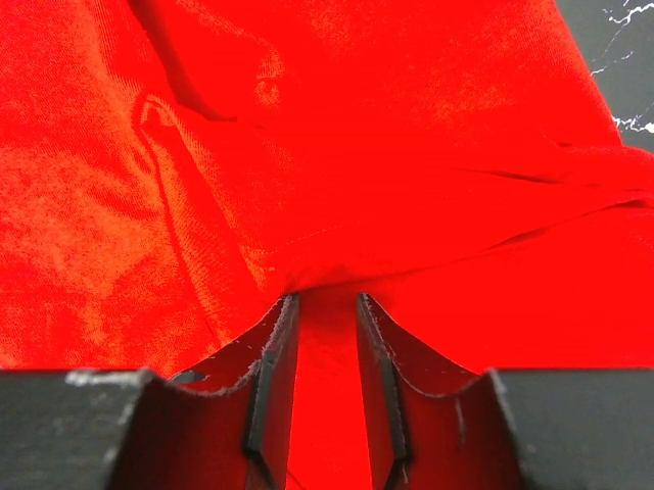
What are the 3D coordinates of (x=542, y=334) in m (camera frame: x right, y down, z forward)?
(0.093, 0.037, 0.175)

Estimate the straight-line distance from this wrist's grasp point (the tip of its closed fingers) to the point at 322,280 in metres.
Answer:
0.008

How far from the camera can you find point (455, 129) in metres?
0.145

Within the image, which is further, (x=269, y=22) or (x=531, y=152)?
(x=531, y=152)

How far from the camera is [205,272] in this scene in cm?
14.4

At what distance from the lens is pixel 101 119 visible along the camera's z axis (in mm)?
131

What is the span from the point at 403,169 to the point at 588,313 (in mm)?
107

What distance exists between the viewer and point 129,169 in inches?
5.39

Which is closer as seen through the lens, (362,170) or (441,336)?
(362,170)

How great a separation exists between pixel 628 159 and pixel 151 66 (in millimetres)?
171

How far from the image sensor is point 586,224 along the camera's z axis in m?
0.163

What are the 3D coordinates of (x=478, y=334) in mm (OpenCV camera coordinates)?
(64, 37, 172)

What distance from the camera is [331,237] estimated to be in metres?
0.147

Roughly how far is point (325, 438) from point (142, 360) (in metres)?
0.082

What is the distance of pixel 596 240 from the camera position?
16.5cm

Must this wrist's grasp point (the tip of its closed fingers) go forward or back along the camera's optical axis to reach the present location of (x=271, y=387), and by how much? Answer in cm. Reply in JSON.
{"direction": "back", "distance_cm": 7.2}

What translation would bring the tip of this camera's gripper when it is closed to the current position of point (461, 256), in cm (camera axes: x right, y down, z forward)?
(5.4, -1.6, 1.1)

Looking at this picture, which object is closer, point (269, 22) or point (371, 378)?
point (371, 378)

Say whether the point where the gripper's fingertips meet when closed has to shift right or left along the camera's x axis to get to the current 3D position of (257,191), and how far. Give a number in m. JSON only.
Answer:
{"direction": "left", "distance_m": 0.024}

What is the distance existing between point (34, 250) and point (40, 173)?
2.8 cm

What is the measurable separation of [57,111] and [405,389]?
0.138m

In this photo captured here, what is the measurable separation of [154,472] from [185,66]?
12.6cm

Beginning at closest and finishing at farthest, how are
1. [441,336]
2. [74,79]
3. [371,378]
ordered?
[371,378] → [74,79] → [441,336]

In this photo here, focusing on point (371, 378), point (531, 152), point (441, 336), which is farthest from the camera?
point (441, 336)

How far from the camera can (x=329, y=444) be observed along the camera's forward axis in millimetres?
171

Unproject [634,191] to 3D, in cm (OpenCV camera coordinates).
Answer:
(11.7, -2.2, 15.3)

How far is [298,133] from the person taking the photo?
13.9 centimetres
